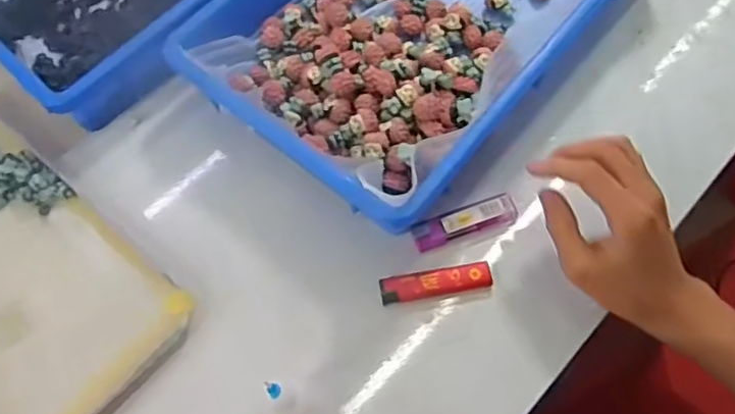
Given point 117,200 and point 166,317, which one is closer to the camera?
point 166,317

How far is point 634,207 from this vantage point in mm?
377

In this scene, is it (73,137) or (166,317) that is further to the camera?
(73,137)

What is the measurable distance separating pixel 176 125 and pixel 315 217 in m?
0.15

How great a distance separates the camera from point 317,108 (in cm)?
48.8

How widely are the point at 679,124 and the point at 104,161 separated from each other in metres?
0.47

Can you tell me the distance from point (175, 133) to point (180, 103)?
28mm

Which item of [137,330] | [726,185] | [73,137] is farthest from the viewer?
[726,185]

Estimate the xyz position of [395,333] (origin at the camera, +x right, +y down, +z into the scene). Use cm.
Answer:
(1.9, 8.8, 44.4)

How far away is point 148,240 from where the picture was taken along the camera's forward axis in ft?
1.57

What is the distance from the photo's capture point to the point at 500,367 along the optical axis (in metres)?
0.43

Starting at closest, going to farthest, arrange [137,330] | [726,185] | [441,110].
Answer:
[137,330], [441,110], [726,185]

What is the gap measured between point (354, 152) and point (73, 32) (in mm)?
301

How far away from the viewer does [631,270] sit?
38.1 centimetres

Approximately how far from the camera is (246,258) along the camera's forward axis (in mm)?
475

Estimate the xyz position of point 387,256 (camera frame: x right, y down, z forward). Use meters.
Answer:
(0.015, 0.036, 0.465)

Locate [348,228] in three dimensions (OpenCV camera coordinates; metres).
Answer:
(-0.014, 0.016, 0.478)

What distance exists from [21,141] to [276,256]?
23.9 centimetres

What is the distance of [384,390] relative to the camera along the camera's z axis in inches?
16.96

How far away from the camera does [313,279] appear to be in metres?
0.46

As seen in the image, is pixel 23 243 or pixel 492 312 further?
pixel 23 243

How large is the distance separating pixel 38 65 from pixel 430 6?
1.142 feet

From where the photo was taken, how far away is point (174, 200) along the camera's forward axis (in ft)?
1.63
